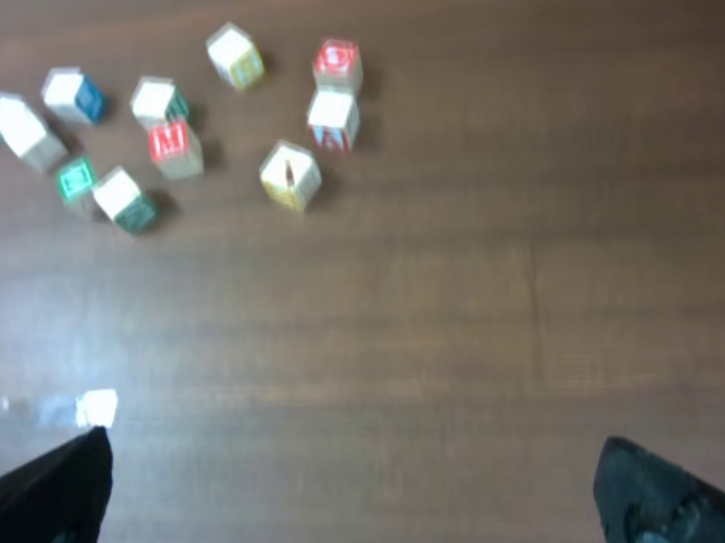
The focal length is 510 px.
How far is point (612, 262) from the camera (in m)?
0.329
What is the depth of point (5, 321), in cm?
38.6
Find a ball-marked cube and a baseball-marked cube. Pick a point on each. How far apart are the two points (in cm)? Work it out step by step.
Ball-marked cube: at (333, 115), depth ≈ 37.3 cm
Baseball-marked cube: at (126, 202), depth ≈ 37.3 cm
Difference across the image ≈ 16.6 cm
Depth difference = 37.3 - 37.3 = 0.0 cm
Total distance = √(difference across the image² + depth difference²) = √(16.6² + 0.0²) = 16.6 cm
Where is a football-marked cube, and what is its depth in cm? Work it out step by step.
Pixel: (232, 51)
Opposite edges: (216, 69), (252, 45)
Size in pixels = √((252 - 216)² + (69 - 45)²) = 43 px
True size ≈ 3.6 cm
Distance from the camera = focal length × true size / size in pixels = 510 × 3.6 / 43 = 42.7 cm
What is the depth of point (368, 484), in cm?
30.1
